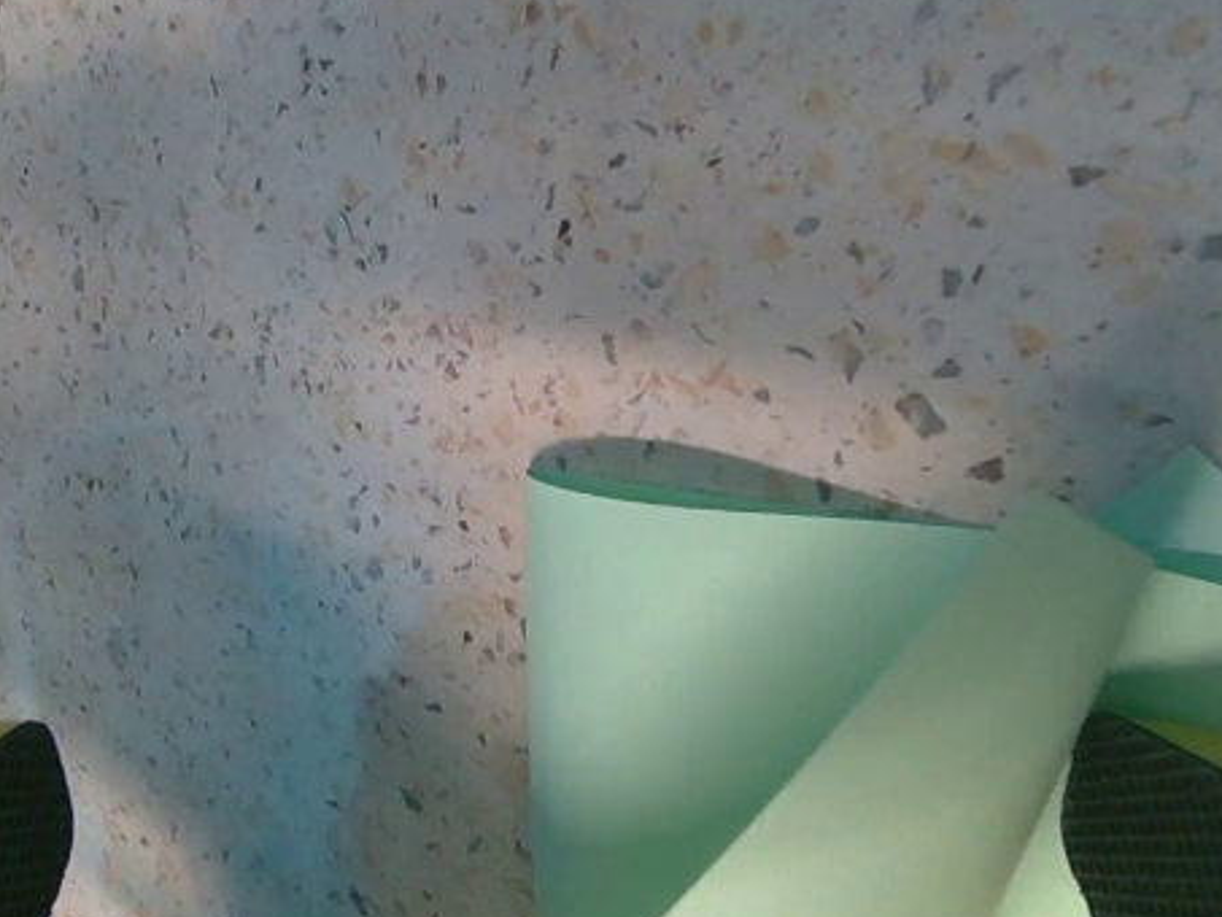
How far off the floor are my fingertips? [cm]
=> ~2.9 cm.
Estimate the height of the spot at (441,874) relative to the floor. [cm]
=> ~0.0 cm.
